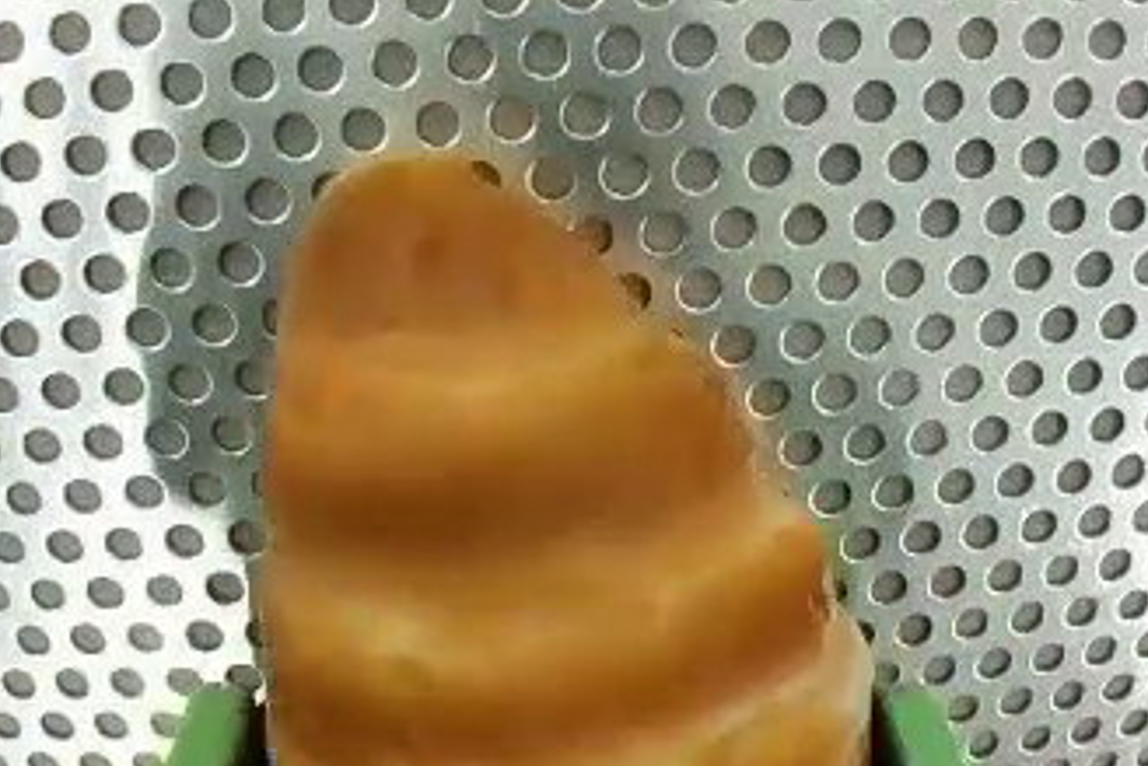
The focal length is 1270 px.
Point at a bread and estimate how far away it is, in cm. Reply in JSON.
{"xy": [568, 673], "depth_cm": 11.4}
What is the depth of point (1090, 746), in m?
0.17
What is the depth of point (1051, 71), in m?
0.14
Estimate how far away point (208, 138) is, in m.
0.14
